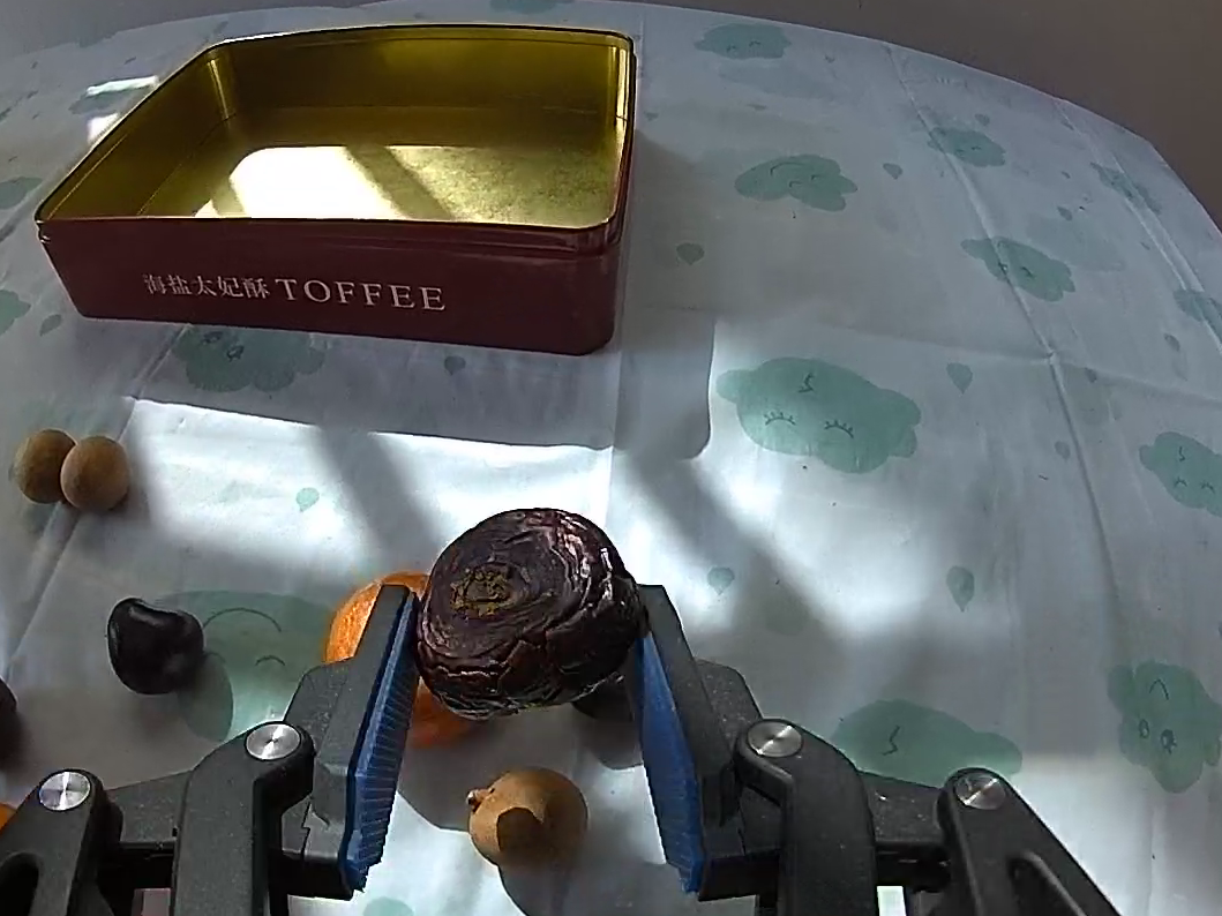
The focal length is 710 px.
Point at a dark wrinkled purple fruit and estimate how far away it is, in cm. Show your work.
Location: (533, 612)
Opposite edges: (417, 631), (636, 587)
Apparent span = √((636 - 417)² + (631 - 587)²) = 223 px
Real span ≈ 3.4 cm
Distance = focal length · real span / apparent span = 710 · 3.4 / 223 = 10.8 cm
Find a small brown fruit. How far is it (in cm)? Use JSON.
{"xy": [97, 477], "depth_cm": 19.5}
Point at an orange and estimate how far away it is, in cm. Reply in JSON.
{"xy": [430, 727], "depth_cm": 15.0}
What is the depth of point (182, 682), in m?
0.168
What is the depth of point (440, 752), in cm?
16.1
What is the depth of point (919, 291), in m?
0.261
